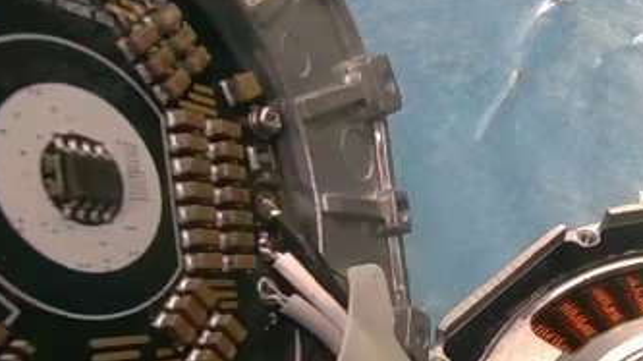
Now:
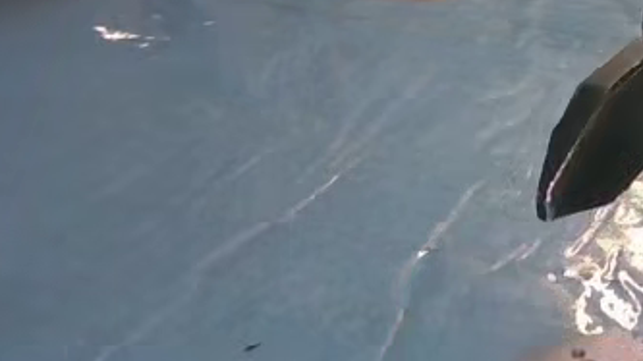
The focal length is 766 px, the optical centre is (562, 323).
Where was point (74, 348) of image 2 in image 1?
hidden
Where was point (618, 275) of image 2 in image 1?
out of view
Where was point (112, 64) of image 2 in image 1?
out of view
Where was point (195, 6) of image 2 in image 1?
out of view
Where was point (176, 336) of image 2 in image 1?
hidden
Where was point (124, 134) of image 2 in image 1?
out of view
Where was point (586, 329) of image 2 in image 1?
out of view
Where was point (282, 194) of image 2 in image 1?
out of view
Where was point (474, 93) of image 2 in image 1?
out of view
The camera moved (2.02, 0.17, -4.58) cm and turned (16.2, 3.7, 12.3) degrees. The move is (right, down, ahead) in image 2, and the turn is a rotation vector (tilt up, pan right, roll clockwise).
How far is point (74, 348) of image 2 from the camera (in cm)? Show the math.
Match in image 1: hidden, so can't triangulate
Depth ≈ 22.7 cm
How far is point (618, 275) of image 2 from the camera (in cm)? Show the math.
Match in image 1: out of view, so can't triangulate
Depth ≈ 28.6 cm
